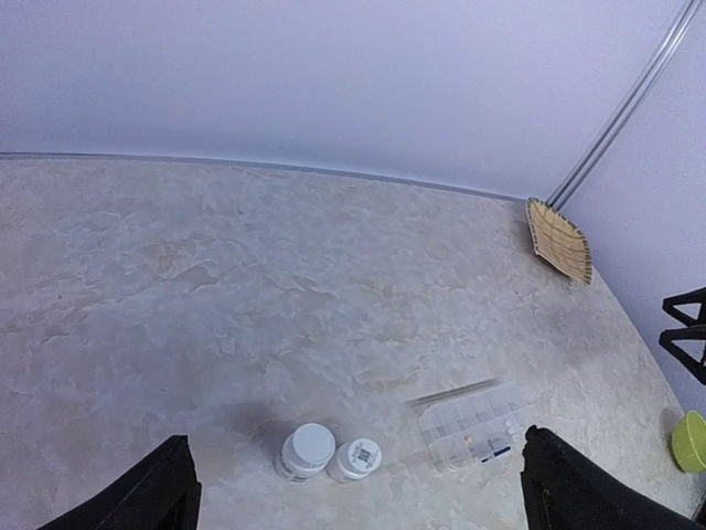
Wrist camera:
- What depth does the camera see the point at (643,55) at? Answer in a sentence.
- The camera is separated from the point at (643,55) by 595 mm.
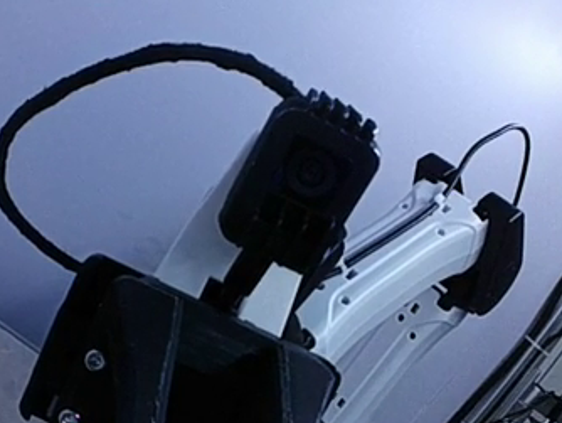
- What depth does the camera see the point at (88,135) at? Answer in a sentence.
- The camera is separated from the point at (88,135) by 708 mm.
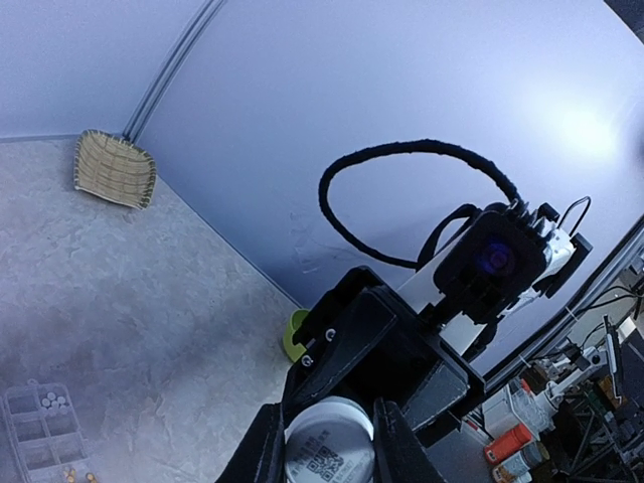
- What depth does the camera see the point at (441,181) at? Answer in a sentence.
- The camera is separated from the point at (441,181) by 648 mm.
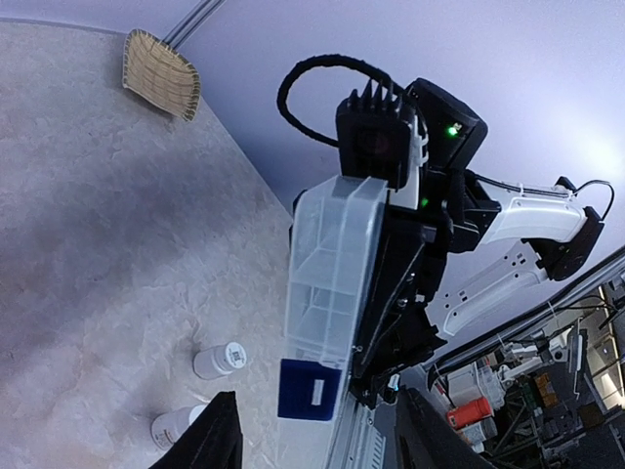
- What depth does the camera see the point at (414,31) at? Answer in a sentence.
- The camera is separated from the point at (414,31) by 581 mm.
